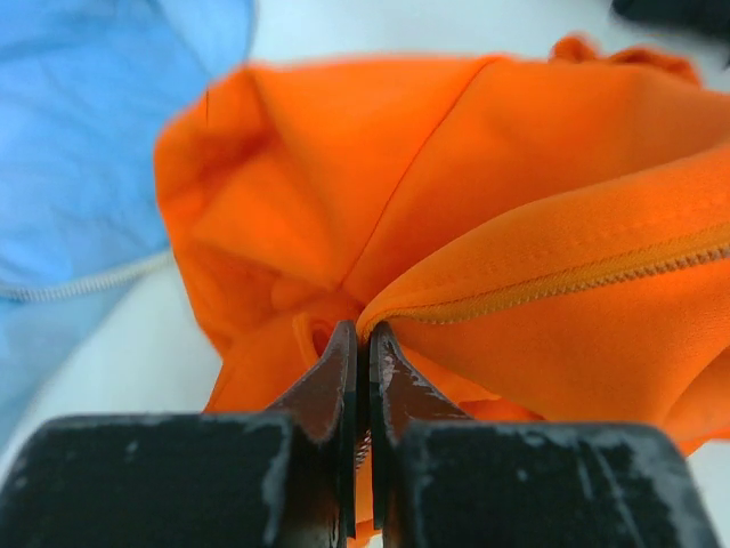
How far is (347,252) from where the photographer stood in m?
0.250

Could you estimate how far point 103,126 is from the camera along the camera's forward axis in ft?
1.283

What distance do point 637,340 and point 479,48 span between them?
38.8 cm

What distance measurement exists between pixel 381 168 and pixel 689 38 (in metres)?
0.378

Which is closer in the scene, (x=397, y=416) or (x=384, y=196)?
(x=397, y=416)

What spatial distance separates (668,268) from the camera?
113 millimetres

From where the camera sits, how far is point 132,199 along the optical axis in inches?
15.19

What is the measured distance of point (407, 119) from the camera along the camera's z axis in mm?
243

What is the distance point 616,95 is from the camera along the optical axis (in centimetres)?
19.0

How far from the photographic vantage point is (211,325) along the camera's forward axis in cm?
34.5

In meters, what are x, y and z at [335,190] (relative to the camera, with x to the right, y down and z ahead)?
(-0.020, -0.046, 0.249)

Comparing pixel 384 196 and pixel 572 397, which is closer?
pixel 572 397

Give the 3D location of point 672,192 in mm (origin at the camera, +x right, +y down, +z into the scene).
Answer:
(73, -20, 107)

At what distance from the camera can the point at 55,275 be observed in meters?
0.352

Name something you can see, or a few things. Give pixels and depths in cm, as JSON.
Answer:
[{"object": "light blue garment", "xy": [69, 148], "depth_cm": 38.3}, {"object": "orange jacket", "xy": [514, 170], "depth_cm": 20.7}]

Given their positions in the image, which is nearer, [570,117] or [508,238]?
[508,238]

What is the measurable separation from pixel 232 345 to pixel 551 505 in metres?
0.330

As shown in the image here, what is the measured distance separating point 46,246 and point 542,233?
39.5 centimetres
